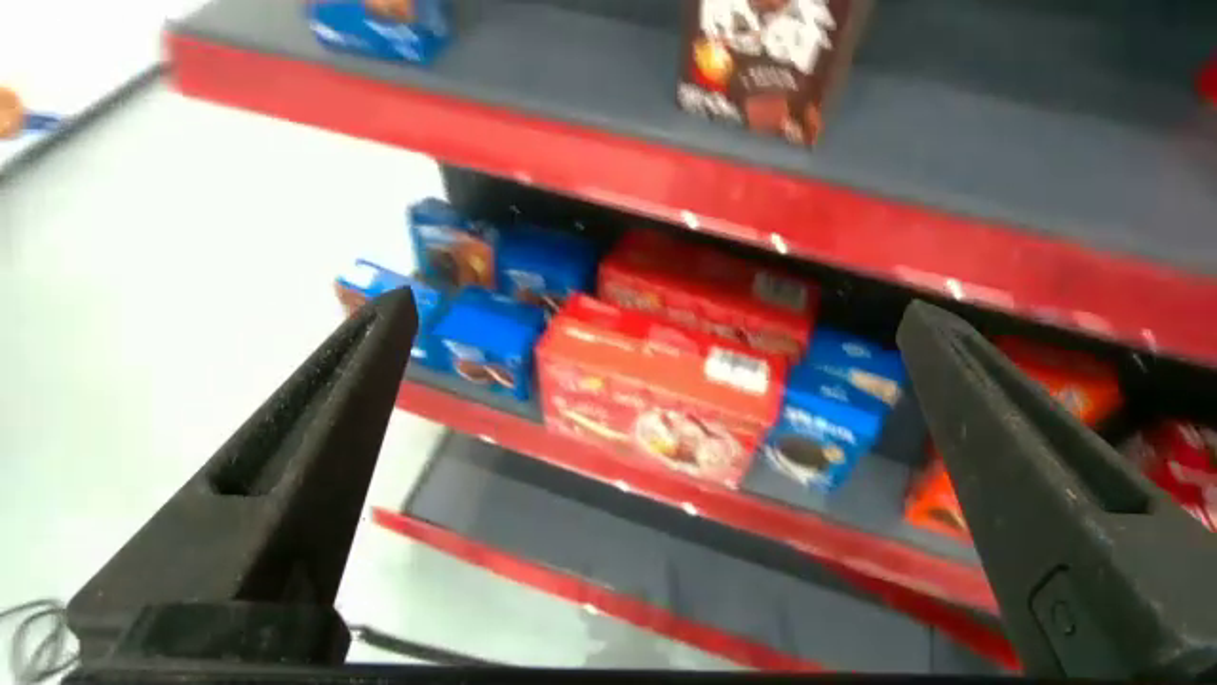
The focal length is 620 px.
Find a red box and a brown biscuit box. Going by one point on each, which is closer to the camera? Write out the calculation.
Red box: pixel (660, 392), depth ≈ 60.4 cm
Brown biscuit box: pixel (767, 58), depth ≈ 34.7 cm
Depths: 34.7 < 60.4
Answer: brown biscuit box
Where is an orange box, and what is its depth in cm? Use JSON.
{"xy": [1075, 377], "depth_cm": 57.9}
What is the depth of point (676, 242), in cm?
71.7
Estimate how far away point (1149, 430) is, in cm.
64.5
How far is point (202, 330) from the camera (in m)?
1.33
